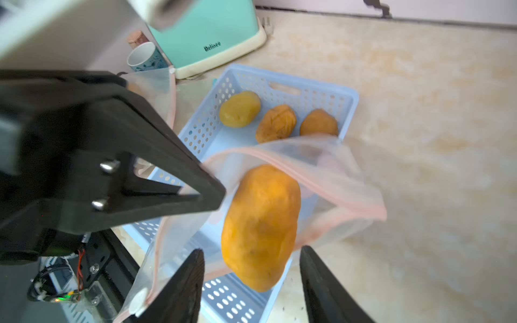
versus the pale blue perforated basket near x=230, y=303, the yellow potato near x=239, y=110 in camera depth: farther
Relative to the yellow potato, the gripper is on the right.
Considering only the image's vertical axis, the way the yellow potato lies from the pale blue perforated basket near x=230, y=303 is up.
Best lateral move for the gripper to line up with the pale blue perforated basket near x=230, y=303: left.
